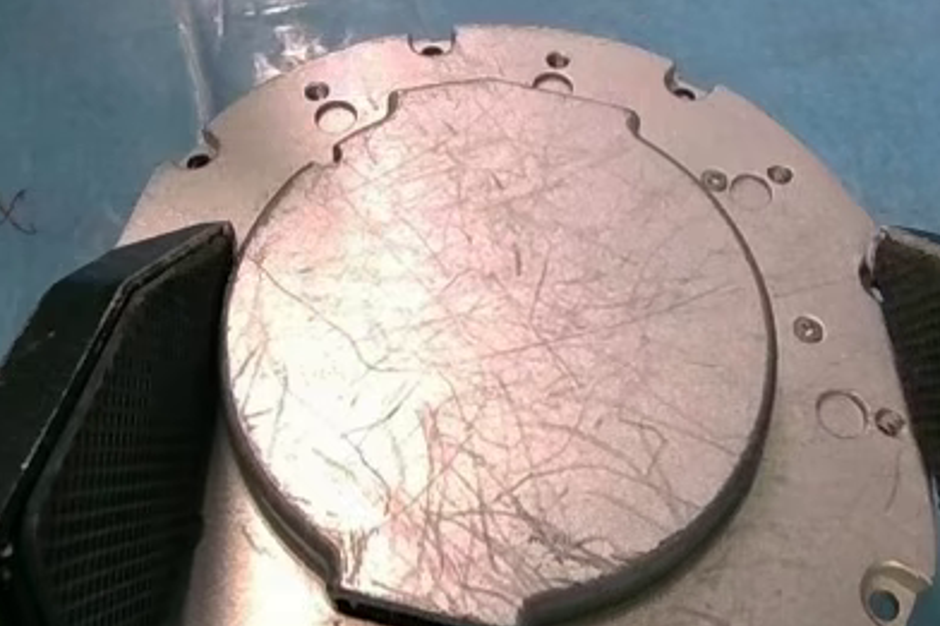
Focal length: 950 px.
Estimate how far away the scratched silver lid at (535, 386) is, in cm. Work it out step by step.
True size: about 6.3 cm
Edges: (226, 386), (895, 386)
Size in the image = 895 - 226 = 669 px
Distance = focal length * true size / size in the image = 950 * 6.3 / 669 = 8.9 cm
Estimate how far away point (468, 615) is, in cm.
7.3
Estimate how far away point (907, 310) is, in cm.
9.1
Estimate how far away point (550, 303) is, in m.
0.09
